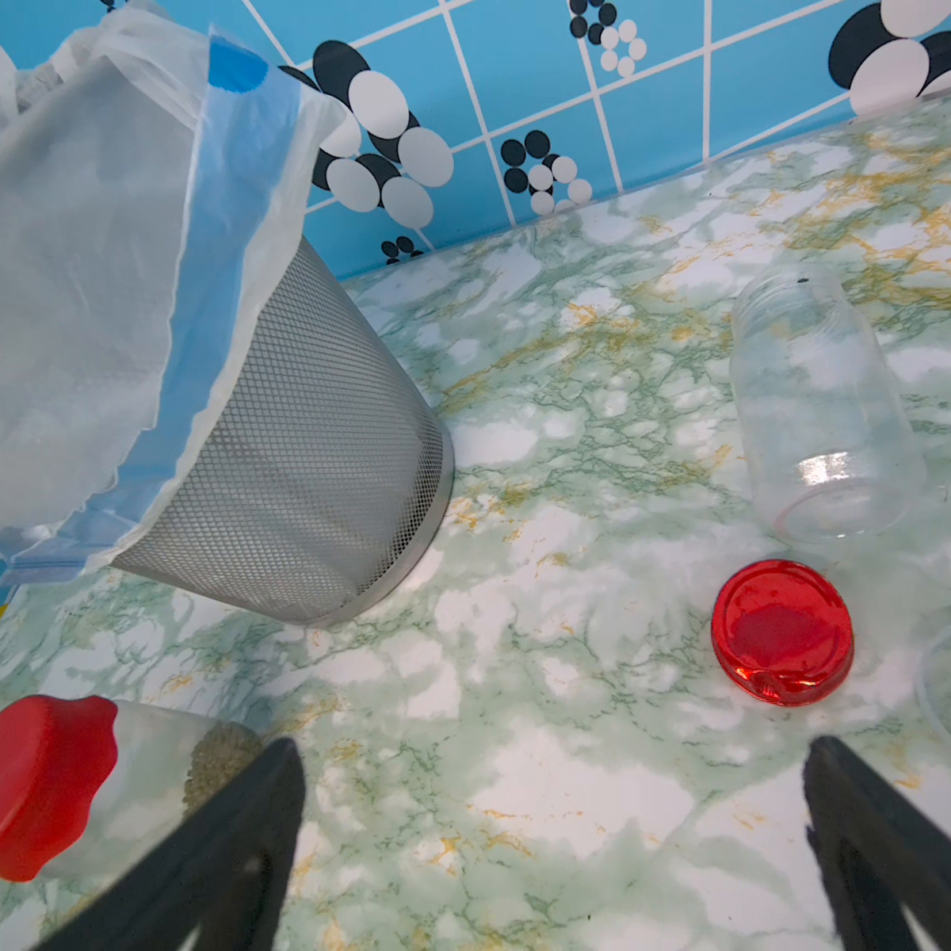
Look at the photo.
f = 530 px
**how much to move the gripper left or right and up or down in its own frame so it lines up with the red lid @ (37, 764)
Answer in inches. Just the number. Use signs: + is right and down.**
[-8.6, 4.8]

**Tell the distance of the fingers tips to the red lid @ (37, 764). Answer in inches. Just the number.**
10.5

